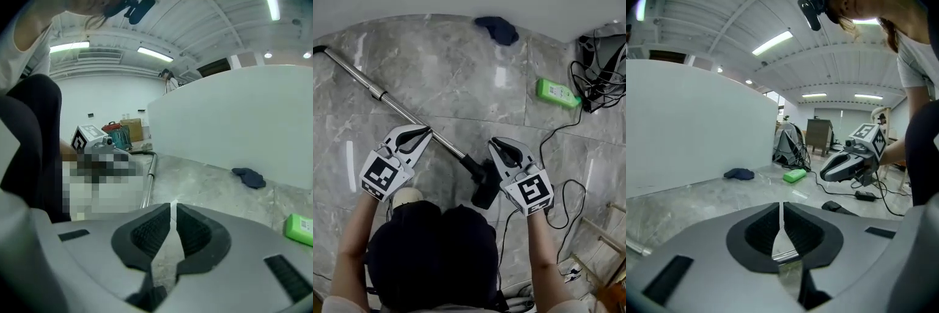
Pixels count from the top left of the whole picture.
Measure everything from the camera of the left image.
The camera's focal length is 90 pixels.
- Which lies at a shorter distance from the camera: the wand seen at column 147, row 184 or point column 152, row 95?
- The wand seen at column 147, row 184.
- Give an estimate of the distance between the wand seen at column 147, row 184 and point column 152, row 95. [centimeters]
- 401.3 cm.
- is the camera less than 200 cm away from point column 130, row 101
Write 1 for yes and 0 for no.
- 0
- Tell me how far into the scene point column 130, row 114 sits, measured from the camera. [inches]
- 126.0 in.
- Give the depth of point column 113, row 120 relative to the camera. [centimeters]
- 297.8 cm.
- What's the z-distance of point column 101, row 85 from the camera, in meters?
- 2.516 m.
